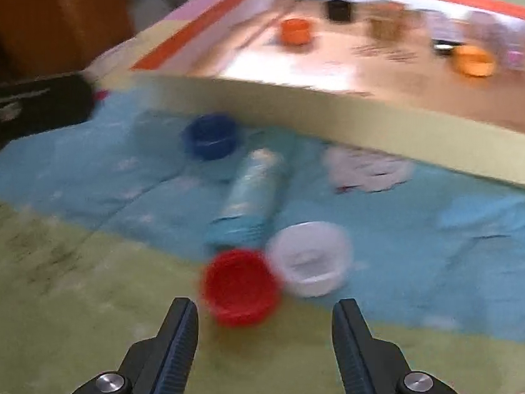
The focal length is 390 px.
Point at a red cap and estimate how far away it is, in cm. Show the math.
Location: (242, 292)
Endpoints: (220, 253), (258, 322)
Span in pixels = sqrt((258 - 220)^2 + (322 - 253)^2) = 79 px
Physical span: about 3.1 cm
Depth = focal length * physical span / span in pixels = 390 * 3.1 / 79 = 15.3 cm
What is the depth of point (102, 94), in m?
0.284
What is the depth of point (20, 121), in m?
0.102
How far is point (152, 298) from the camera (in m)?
0.159
